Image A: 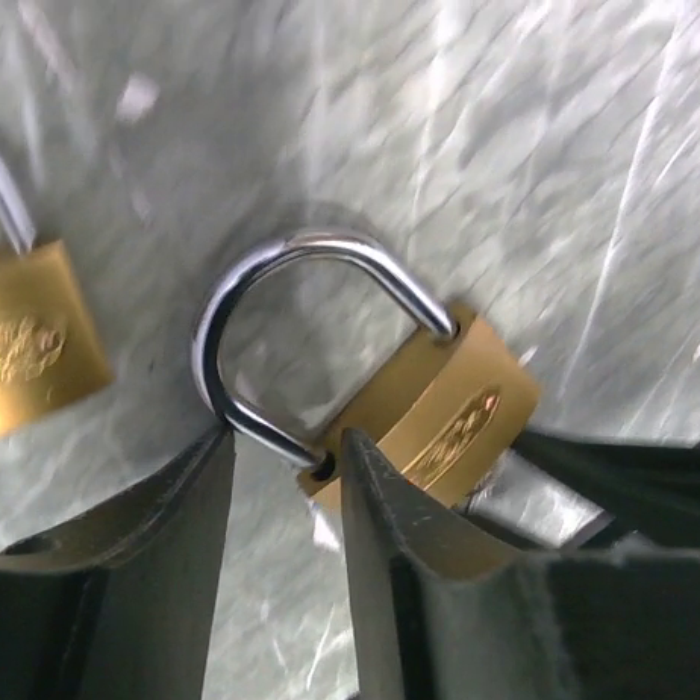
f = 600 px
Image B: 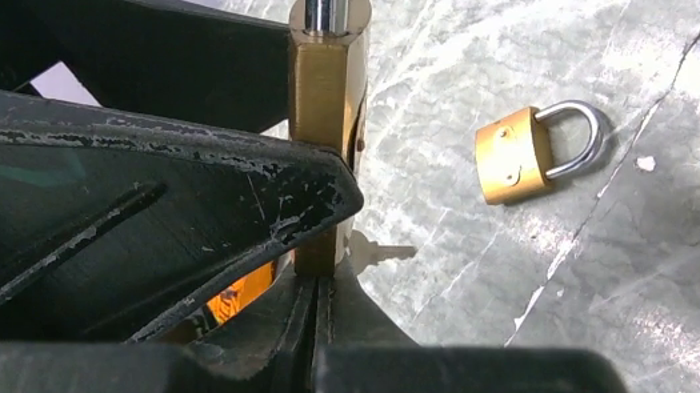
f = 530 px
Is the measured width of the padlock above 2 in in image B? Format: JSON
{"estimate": false}
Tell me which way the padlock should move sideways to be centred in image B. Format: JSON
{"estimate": "left"}
